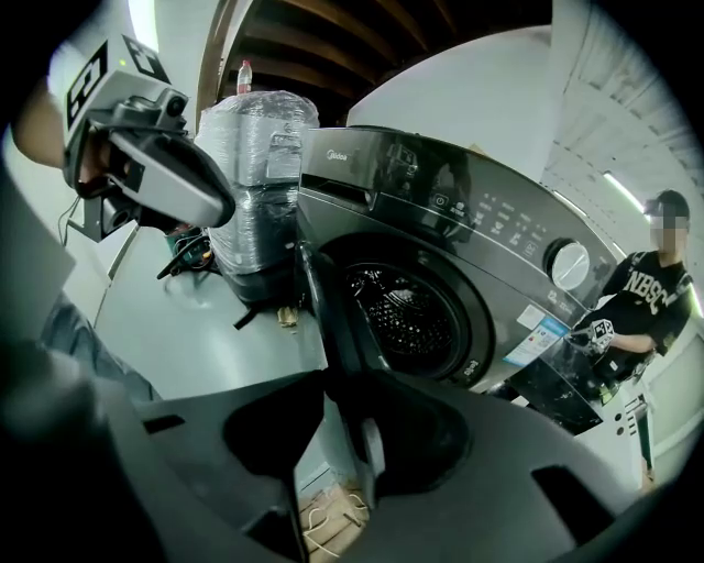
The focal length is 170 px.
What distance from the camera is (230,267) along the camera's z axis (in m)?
0.760

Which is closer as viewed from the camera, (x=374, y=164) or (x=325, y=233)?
(x=374, y=164)

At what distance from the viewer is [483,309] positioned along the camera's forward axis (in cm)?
21.2

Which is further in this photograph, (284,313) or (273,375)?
(284,313)

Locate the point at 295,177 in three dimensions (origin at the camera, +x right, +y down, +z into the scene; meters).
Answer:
(-0.271, -0.515, 0.685)

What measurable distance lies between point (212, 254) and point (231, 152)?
2.908 ft

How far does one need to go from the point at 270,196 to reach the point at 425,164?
709mm

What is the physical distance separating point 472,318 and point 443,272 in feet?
0.306

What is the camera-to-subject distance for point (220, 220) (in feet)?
0.287

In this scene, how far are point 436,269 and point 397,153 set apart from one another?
0.574 feet

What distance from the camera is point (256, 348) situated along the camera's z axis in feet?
2.472

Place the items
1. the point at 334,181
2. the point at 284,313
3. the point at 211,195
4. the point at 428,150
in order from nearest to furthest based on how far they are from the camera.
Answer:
the point at 211,195
the point at 428,150
the point at 334,181
the point at 284,313

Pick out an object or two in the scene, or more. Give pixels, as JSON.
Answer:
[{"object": "person", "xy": [649, 298]}]

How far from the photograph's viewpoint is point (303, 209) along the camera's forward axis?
338mm

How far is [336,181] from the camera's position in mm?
262

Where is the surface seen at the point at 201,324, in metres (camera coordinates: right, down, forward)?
(-0.897, 0.234, 0.776)

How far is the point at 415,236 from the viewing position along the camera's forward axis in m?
0.225

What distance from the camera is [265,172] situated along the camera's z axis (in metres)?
0.575
